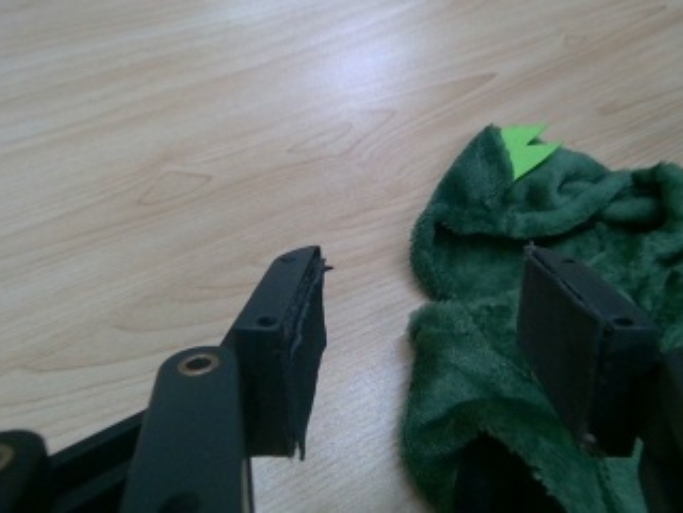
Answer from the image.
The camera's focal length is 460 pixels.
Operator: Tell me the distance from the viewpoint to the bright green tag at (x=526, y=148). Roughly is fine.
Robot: 20 cm.
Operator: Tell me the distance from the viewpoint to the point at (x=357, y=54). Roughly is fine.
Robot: 26 cm.
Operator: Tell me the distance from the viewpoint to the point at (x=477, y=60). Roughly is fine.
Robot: 27 cm.
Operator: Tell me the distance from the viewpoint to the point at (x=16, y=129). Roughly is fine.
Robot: 22 cm.
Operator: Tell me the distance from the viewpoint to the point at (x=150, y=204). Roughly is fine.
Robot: 20 cm.
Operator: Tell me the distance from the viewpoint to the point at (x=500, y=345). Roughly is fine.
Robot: 15 cm.
